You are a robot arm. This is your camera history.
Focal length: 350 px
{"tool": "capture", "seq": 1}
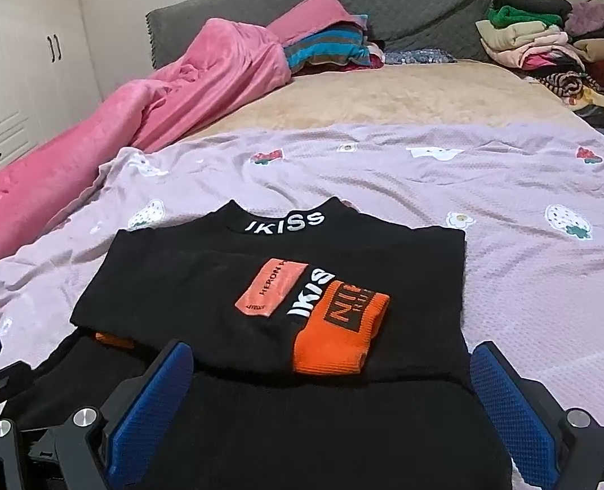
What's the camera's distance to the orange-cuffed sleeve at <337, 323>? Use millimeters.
262
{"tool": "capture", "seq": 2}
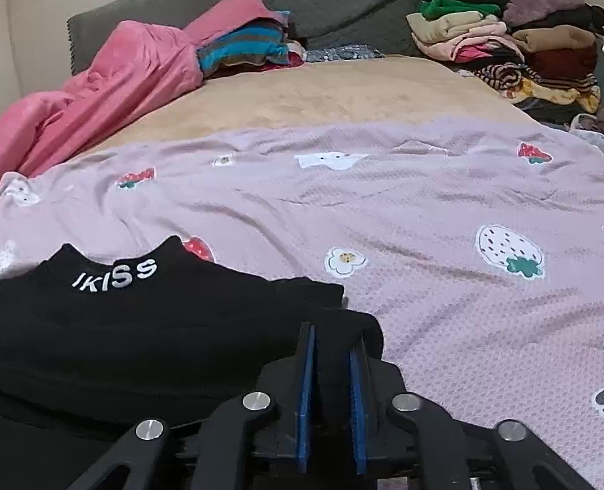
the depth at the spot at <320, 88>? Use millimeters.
929
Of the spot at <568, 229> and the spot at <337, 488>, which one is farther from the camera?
spot at <568, 229>
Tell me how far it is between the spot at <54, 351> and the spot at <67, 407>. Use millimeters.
51
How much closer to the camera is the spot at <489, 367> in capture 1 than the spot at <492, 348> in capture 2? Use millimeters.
97
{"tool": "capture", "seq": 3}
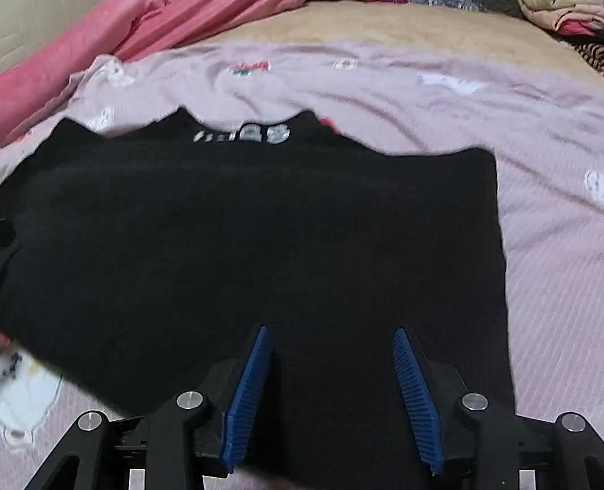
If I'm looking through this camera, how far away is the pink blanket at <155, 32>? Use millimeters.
718
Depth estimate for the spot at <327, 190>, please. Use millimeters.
204
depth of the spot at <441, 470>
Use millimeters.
58
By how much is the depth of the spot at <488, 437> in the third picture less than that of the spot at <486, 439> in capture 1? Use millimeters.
107
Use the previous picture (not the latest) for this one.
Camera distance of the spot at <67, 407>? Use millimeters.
158
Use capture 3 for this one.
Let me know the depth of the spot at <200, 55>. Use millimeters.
563
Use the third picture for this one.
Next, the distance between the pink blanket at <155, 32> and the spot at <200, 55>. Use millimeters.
318
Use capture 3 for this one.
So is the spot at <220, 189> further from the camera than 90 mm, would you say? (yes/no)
Yes
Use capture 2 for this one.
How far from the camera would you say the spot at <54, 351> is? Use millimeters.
191
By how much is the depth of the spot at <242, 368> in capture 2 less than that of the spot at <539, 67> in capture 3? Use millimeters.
368
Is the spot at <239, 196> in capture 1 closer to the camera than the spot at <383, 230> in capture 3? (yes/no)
No
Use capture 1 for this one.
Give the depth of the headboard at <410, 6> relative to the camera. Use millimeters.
1528
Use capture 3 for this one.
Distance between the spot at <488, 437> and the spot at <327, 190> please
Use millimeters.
165
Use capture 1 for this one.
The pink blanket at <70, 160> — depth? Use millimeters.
636
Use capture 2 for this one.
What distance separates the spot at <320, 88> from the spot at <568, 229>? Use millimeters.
819
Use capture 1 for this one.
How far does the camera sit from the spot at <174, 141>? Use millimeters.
926
